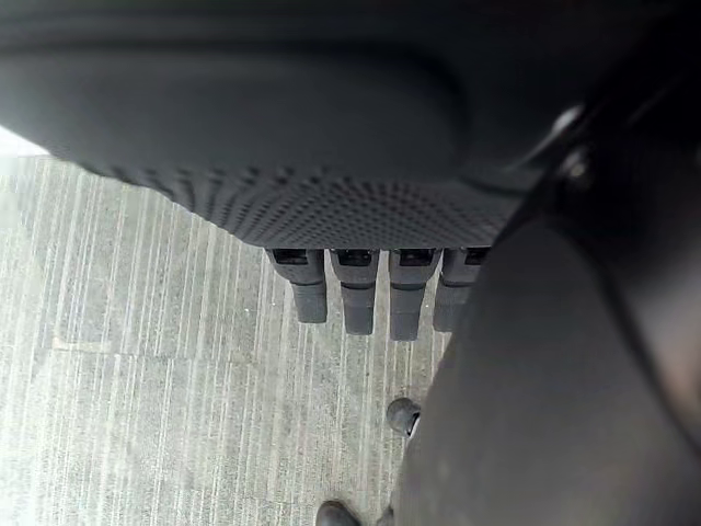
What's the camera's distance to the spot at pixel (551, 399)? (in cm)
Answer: 6.5 cm
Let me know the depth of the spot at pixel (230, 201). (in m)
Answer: 0.071 m
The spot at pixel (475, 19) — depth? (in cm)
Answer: 4.1 cm
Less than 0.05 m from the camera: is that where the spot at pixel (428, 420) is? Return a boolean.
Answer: false
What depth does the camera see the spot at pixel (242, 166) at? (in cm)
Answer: 6.1 cm
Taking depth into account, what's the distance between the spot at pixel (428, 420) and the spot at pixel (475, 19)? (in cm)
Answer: 9.6 cm
